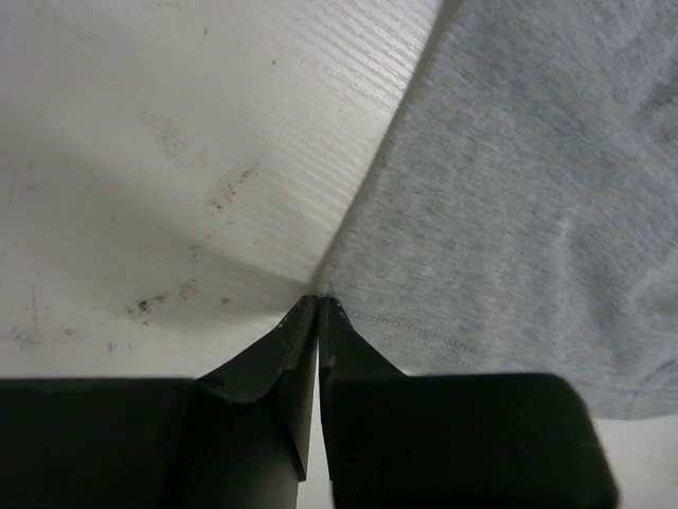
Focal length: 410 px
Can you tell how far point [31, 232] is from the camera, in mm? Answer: 121 mm.
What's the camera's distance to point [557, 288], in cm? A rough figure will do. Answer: 18 cm.
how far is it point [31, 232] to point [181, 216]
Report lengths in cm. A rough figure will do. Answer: 4 cm.
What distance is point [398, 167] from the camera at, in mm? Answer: 140 mm.
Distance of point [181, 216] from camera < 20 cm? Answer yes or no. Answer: Yes.
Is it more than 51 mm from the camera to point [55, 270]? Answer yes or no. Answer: Yes.
